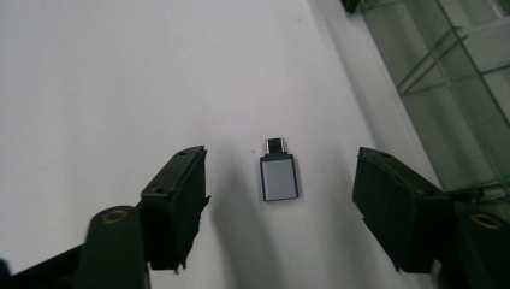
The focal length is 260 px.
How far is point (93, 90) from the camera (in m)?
0.133
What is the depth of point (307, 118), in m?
0.120
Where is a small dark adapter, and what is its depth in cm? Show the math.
Location: (277, 161)
Edge pixels: (274, 138), (281, 199)
Size in the image = √((281 - 274)² + (199 - 138)²) = 61 px
True size ≈ 2.7 cm
Depth = focal length · true size / size in the image = 260 · 2.7 / 61 = 11.5 cm
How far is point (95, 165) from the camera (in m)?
0.122
